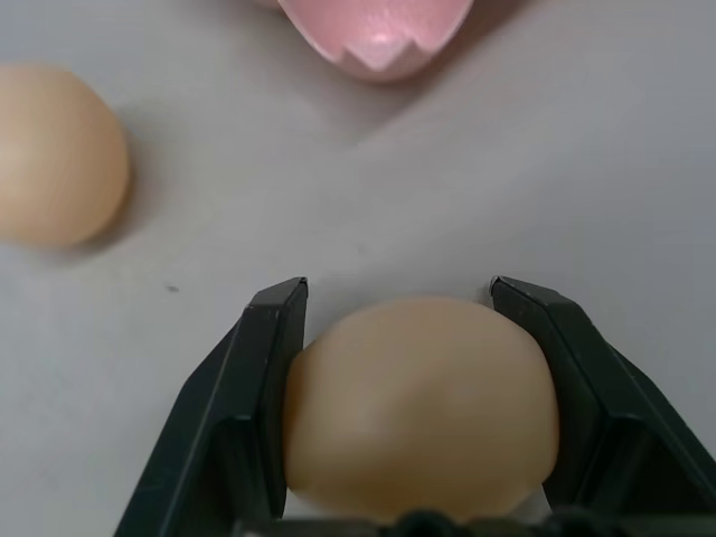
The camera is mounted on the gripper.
The estimated depth of the loose egg near 418,402 from the camera is 6.4 cm.
The point at 366,187 is at a depth of 11.3 cm.
Measured point to point, the point at 269,251 and the point at 324,123 are 4.0 cm apart.
The distance between the camera and the point at 86,233 comes out to 11.0 cm.
Of the point at 324,123 and the point at 618,368, the lower depth value goes to the point at 618,368.
The range from the camera to the point at 452,114 is 11.9 cm.
